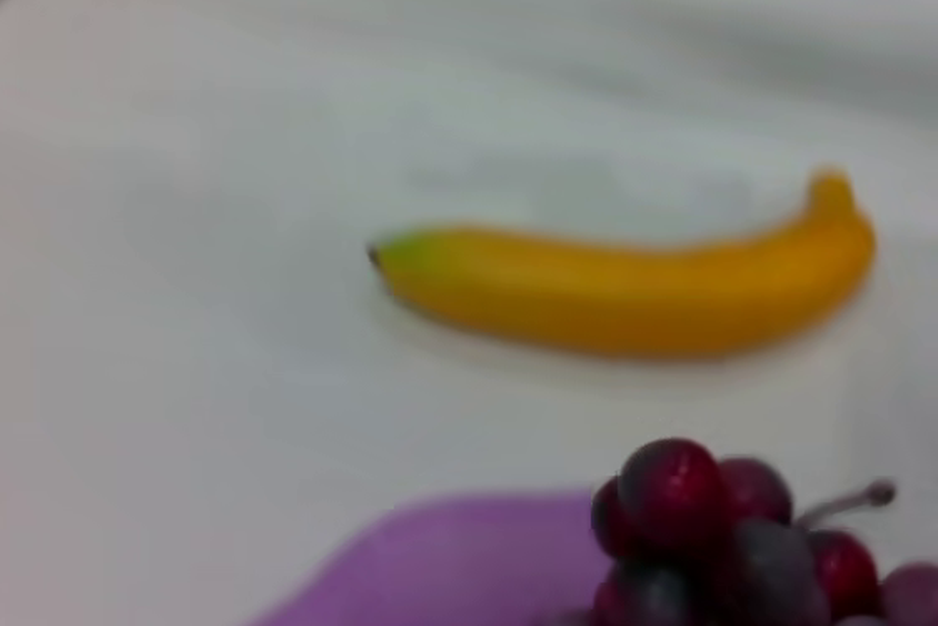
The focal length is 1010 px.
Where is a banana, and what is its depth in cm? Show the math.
Location: (731, 296)
Edges: (425, 314), (875, 249)
Size in the image = √((875 - 425)² + (314 - 249)²) = 455 px
Actual size ≈ 18.1 cm
Depth = focal length × actual size / size in the image = 1010 × 18.1 / 455 = 40.2 cm
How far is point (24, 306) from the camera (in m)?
0.438
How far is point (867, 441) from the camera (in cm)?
37.7
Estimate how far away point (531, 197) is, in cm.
47.0
